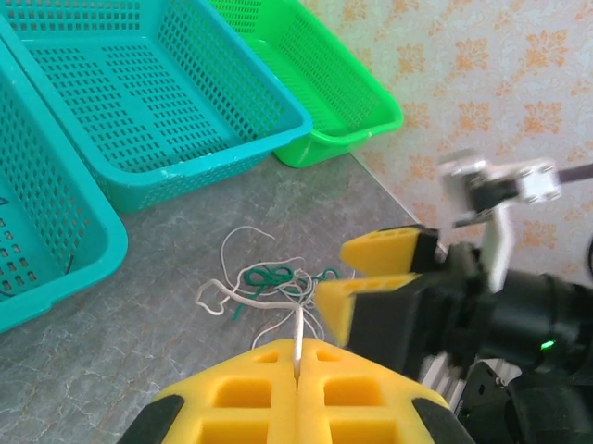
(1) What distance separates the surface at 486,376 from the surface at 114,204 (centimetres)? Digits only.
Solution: 51.1
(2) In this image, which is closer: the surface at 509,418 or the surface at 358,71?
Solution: surface at 509,418
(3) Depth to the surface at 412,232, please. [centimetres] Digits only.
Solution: 27.8
